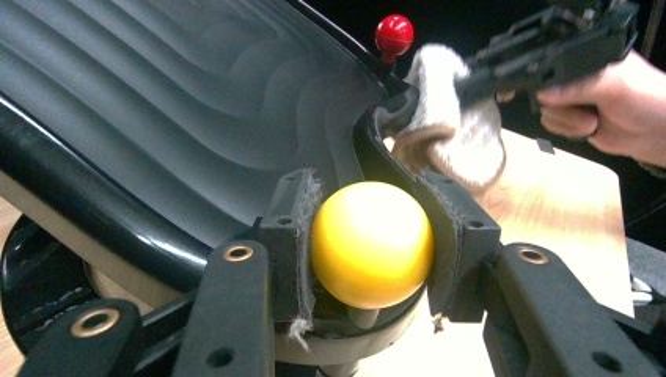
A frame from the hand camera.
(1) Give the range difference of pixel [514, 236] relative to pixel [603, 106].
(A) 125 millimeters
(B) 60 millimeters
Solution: B
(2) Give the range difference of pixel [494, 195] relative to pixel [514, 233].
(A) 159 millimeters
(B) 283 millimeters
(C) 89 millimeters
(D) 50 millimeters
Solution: D
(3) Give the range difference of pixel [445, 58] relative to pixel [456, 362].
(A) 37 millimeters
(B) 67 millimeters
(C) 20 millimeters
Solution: B
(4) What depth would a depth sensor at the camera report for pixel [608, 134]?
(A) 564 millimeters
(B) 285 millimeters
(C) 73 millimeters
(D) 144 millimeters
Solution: B
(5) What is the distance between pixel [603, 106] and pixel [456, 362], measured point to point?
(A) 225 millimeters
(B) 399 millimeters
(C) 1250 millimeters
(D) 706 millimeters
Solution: A
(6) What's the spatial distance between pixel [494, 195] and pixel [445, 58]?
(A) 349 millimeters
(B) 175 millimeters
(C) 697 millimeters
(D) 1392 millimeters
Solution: B
